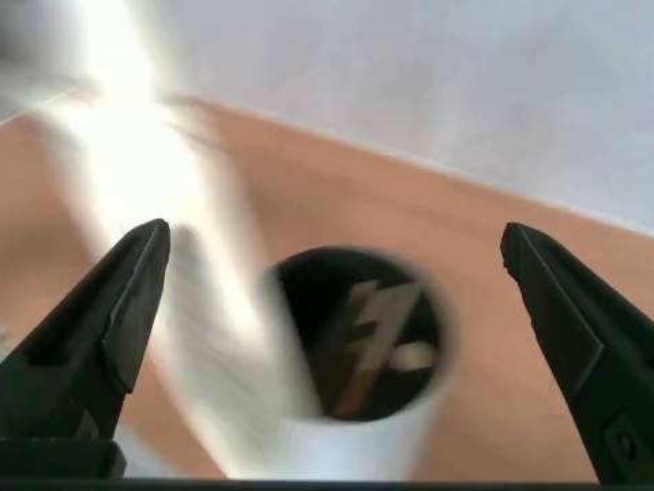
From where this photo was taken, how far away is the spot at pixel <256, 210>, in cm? Roughly 69.8 cm.
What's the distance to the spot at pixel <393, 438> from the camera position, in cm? Roughly 31.4 cm.
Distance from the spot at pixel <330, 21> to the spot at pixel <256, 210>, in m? Roughly 0.306 m.
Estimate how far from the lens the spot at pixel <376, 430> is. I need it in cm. Roughly 29.1 cm.
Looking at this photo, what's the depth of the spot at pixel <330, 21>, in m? Roughly 0.663 m.
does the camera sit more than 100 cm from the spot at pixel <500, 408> Nope.
